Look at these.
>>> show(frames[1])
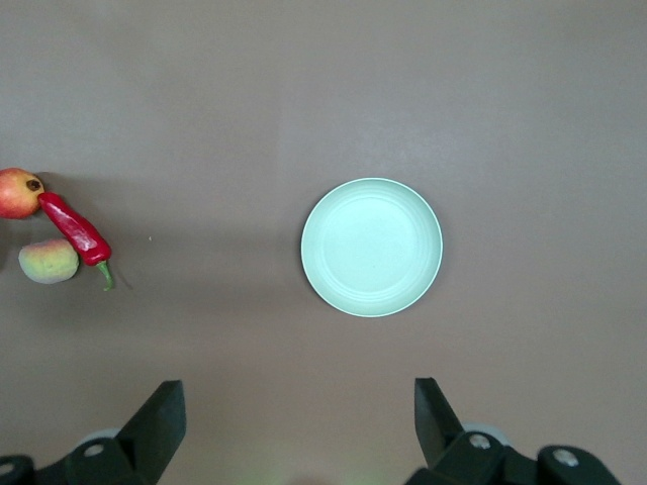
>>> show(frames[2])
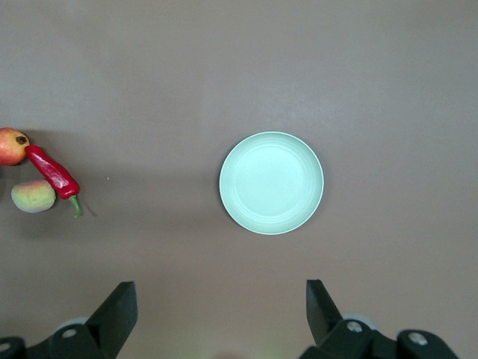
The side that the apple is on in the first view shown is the left.
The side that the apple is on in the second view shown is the left.
